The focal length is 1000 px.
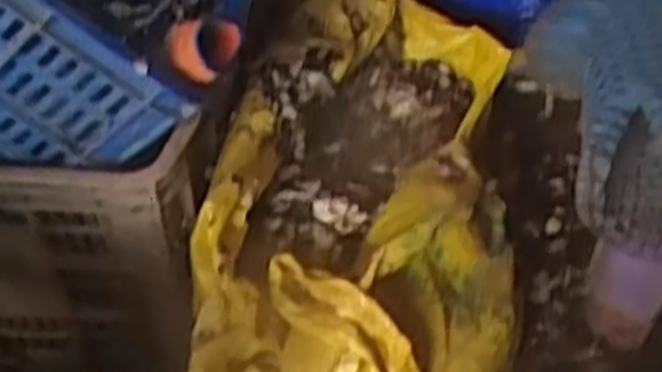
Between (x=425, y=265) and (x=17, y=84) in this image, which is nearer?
(x=17, y=84)

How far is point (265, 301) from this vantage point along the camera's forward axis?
856mm

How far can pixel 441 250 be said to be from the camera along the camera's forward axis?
950 mm

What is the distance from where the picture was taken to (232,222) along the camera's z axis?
0.85m

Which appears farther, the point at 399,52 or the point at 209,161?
the point at 399,52

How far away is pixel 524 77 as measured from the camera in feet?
3.58

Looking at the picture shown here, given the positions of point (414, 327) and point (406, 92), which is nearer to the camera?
point (414, 327)

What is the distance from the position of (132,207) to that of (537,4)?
64.1cm

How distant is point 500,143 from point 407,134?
0.438ft

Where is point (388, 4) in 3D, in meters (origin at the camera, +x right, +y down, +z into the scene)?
(0.061, -0.191, 1.071)

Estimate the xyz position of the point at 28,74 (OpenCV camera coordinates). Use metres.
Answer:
(-0.240, -0.088, 0.812)

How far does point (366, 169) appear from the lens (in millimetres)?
1068

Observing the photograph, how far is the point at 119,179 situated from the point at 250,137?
156 millimetres

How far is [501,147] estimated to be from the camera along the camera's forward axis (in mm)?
1241

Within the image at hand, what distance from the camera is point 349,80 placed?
3.689 feet

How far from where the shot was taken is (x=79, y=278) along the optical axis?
36.71 inches

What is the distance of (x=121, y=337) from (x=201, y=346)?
200 mm

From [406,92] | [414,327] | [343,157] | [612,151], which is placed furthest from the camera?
[406,92]

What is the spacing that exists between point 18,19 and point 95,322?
0.34 meters

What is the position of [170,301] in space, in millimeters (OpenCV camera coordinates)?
(-150, 109, 941)

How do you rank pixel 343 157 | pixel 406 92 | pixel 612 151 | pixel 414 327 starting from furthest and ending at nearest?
pixel 406 92 → pixel 343 157 → pixel 414 327 → pixel 612 151

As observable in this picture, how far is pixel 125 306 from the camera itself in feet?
3.13

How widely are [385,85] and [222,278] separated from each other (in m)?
0.41
